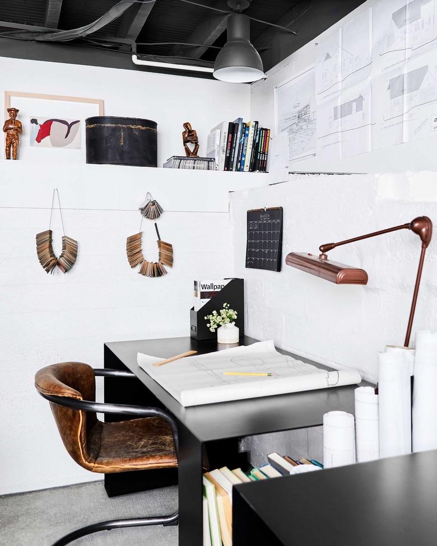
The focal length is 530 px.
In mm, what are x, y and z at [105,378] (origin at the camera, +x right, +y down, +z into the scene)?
(-579, 538, 2725)

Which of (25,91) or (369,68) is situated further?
(25,91)

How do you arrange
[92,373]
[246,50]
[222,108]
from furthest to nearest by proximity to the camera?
[222,108] → [246,50] → [92,373]

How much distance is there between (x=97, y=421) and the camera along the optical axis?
7.89ft

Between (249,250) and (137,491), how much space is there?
1.42m

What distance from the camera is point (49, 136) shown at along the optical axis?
3.32 meters

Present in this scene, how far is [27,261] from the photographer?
2.79m

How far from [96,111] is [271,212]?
150cm

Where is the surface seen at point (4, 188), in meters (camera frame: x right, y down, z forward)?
(-1.10, -0.43, 2.73)

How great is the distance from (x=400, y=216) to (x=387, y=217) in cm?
6

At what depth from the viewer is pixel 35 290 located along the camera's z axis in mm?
2812

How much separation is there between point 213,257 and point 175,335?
50 cm

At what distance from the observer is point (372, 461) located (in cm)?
100

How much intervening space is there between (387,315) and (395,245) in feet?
0.79

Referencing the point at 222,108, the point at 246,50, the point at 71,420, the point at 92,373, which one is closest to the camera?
the point at 71,420

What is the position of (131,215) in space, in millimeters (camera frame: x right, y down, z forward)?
(-483, -319, 2975)

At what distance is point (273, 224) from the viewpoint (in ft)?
8.54

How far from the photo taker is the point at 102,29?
3.52 m

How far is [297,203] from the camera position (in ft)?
7.86

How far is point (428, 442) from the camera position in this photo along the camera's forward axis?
126 cm

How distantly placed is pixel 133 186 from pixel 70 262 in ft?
1.78

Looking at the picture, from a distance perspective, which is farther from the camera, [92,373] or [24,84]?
[24,84]

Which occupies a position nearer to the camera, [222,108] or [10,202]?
[10,202]
